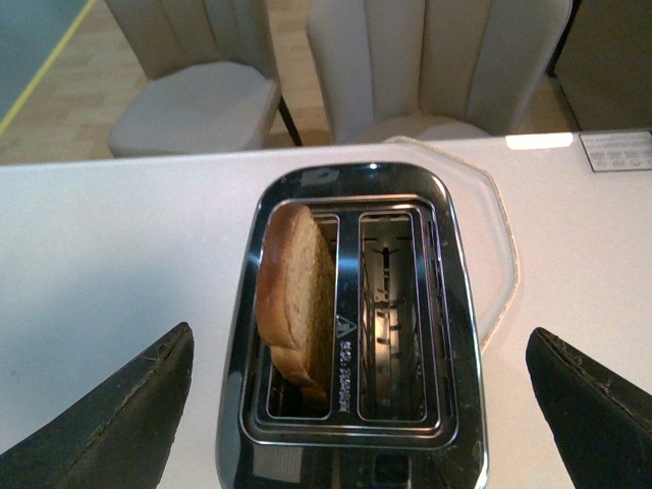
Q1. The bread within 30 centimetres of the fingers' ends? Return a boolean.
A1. True

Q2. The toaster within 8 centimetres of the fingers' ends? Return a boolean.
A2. False

